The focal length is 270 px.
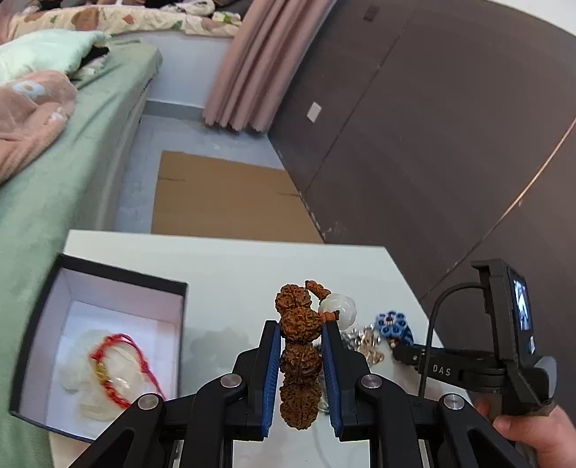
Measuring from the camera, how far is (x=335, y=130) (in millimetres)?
1101

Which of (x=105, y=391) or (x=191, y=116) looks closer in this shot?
(x=105, y=391)

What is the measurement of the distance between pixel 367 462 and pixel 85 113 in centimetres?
65.9

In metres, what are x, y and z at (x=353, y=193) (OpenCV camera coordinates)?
(0.240, -0.153, 0.985)

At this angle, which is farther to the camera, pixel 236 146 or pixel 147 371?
pixel 236 146

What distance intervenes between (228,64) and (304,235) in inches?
37.80

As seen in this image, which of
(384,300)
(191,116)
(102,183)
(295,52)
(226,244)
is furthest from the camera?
(191,116)

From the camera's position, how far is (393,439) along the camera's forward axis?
0.154 ft

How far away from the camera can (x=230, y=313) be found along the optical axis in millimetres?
232

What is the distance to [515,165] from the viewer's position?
1.551ft

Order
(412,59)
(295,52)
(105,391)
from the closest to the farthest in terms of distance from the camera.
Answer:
1. (105,391)
2. (412,59)
3. (295,52)

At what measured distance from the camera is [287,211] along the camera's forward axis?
116.8cm

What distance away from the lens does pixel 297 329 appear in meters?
0.112

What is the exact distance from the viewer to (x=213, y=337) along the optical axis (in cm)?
20.8

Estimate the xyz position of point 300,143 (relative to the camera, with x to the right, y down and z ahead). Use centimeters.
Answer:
(5.9, -46.2, 134.2)

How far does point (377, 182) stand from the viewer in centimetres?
88.4

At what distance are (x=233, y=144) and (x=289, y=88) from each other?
498 millimetres

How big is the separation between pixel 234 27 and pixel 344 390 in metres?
1.616

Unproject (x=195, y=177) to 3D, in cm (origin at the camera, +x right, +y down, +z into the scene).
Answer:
(-38.9, -24.1, 109.2)

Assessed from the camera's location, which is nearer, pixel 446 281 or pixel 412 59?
pixel 446 281

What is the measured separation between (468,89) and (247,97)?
111.7 cm

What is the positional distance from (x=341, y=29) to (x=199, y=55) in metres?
0.759

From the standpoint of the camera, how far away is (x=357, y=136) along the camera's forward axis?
98.1 cm
